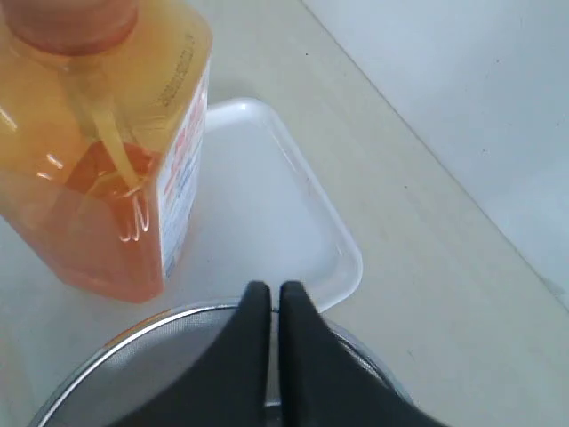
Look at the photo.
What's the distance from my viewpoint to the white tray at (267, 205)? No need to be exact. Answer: Somewhere near 36 cm.
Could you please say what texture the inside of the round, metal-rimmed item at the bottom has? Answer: A fine mesh
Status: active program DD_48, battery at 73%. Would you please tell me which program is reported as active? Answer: DD_48
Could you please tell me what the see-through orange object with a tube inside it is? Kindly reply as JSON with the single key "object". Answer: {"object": "bottle"}
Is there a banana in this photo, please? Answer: No, there isn't.
